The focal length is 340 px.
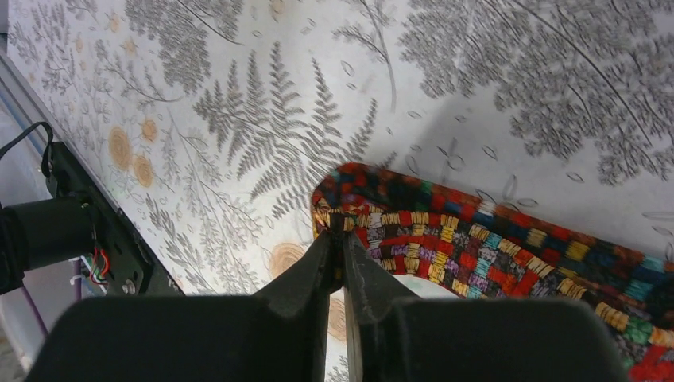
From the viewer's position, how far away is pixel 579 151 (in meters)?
0.130

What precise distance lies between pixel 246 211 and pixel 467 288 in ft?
0.490

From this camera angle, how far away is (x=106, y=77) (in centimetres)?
30.2

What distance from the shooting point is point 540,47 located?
0.429ft

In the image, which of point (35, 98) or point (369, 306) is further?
point (35, 98)

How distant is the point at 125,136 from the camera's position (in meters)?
0.303

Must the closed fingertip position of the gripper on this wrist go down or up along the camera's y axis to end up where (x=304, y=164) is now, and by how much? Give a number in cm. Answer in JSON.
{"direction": "up", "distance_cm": 3.6}

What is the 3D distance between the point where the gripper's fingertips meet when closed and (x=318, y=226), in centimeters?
1.2

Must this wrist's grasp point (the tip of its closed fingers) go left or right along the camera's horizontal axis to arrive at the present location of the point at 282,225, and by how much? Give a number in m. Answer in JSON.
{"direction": "left", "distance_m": 0.036}

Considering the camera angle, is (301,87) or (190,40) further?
(190,40)

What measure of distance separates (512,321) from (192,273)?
29.4 cm

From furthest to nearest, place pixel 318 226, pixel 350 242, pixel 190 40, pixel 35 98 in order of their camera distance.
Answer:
pixel 35 98 > pixel 190 40 > pixel 318 226 > pixel 350 242

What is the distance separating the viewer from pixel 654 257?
0.124 meters

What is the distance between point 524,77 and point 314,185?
0.117 m

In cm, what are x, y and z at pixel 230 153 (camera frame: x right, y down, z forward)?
(-7.5, -2.8, 23.4)

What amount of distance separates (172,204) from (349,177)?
0.178 meters

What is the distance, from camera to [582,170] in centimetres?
13.1

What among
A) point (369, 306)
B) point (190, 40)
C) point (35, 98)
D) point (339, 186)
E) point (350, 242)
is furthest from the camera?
point (35, 98)

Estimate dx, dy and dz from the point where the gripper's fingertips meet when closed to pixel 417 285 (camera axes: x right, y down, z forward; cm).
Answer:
(4.0, 2.8, 2.6)

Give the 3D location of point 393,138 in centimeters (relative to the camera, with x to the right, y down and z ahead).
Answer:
(2.6, -2.8, 17.0)

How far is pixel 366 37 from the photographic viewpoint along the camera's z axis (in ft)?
0.549

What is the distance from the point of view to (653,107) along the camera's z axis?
0.117 meters

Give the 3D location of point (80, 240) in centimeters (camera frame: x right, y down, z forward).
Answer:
(-25.1, 4.4, 32.8)

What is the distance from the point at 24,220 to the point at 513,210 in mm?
381

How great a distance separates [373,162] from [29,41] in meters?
0.438

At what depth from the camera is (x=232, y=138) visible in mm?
231

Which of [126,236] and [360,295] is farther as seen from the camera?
[126,236]
